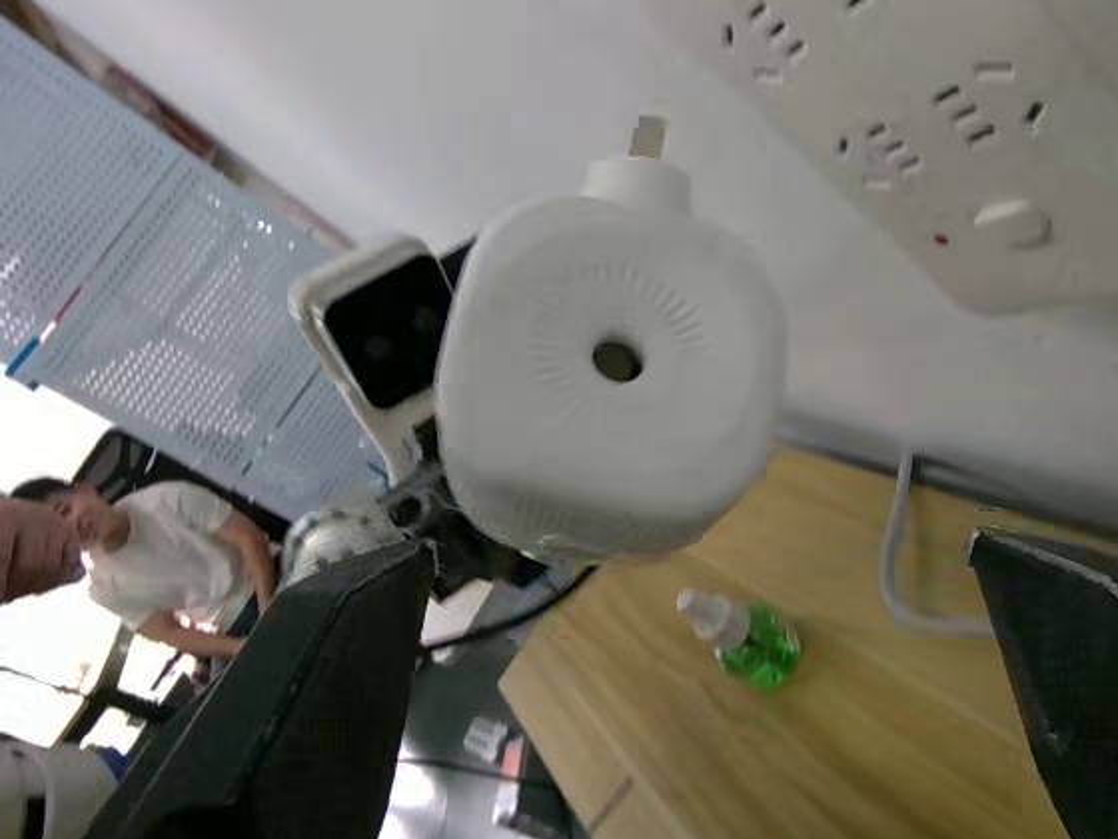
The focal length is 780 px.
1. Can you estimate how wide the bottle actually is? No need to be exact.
4 centimeters
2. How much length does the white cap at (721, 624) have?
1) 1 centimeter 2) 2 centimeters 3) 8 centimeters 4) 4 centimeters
4
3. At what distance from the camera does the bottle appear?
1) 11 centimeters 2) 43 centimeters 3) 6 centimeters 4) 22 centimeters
2
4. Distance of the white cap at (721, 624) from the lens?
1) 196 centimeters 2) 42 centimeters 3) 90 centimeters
2
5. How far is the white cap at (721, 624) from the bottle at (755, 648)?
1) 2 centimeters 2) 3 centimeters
2
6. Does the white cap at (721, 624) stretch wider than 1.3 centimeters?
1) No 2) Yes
2
